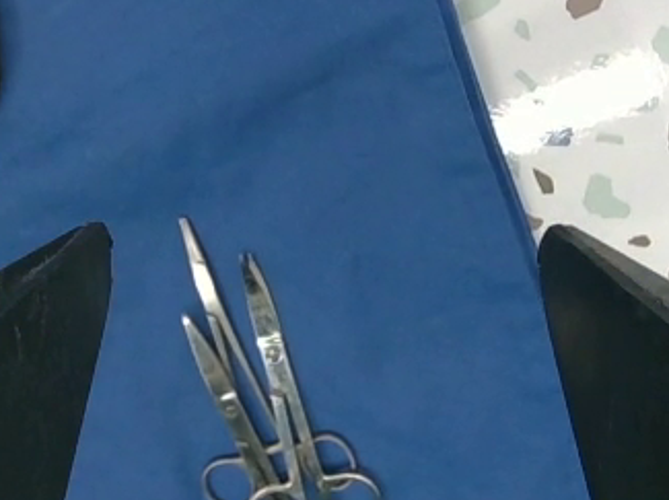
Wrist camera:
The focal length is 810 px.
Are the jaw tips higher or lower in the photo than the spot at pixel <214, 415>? The jaw tips are higher in the photo.
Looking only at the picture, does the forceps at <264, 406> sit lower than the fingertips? Yes.
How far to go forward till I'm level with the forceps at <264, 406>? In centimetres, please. Looks like 5.6 centimetres.
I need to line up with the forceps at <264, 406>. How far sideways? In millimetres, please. Close to 28 millimetres left.
